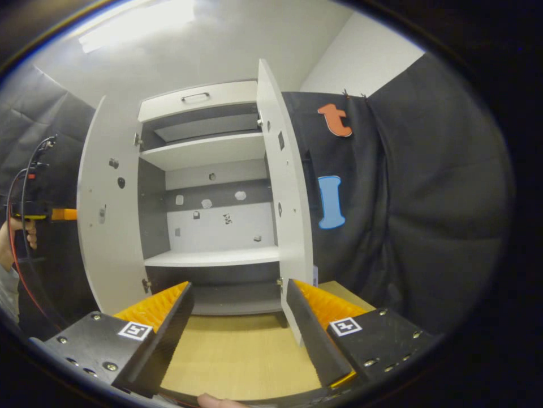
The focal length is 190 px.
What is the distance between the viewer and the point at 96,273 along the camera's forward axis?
0.242 meters

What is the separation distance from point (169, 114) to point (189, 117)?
0.082 meters

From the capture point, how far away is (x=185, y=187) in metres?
0.804

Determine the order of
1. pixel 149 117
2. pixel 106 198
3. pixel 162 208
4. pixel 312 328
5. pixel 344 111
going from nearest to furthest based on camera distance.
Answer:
pixel 312 328, pixel 106 198, pixel 149 117, pixel 162 208, pixel 344 111

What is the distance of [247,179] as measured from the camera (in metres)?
0.865

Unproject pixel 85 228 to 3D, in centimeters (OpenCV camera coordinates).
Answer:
(-41.5, 6.2, 24.2)

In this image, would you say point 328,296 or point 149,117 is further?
point 149,117

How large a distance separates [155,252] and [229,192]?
461 mm

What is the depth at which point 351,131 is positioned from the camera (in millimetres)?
991

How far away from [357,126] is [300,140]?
43.3 centimetres

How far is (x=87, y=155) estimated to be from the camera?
25.5cm

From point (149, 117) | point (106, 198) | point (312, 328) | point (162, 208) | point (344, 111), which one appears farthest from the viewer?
point (344, 111)

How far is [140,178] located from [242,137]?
0.420m

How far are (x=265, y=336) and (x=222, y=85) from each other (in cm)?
112.0

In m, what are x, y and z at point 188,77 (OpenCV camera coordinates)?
(-0.799, -1.579, 1.340)

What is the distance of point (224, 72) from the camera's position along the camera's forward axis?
141.9cm

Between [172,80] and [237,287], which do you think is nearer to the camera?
[237,287]

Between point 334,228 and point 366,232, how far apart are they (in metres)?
0.218

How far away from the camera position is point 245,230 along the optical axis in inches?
33.86

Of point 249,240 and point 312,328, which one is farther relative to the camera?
point 249,240

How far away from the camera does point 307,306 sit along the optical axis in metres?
0.103

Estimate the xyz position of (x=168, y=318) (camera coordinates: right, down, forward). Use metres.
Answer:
(-0.059, 0.081, 0.076)

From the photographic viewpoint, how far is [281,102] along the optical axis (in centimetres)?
33.0
